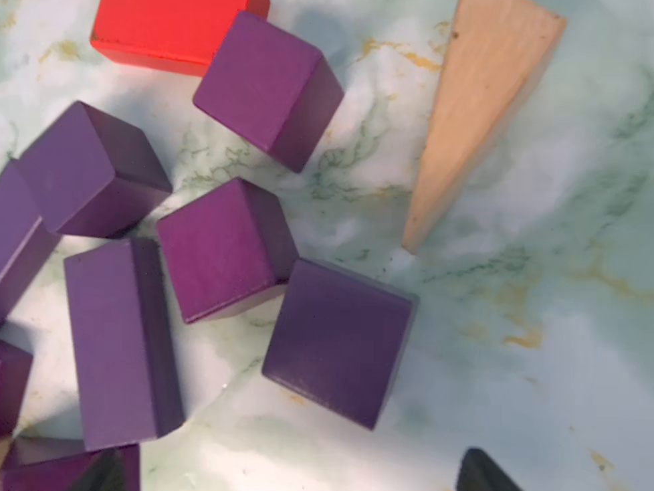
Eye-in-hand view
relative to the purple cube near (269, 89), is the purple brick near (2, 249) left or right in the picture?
Left.
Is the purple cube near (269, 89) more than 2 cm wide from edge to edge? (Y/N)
Y.
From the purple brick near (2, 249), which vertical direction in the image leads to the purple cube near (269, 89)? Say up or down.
Up.
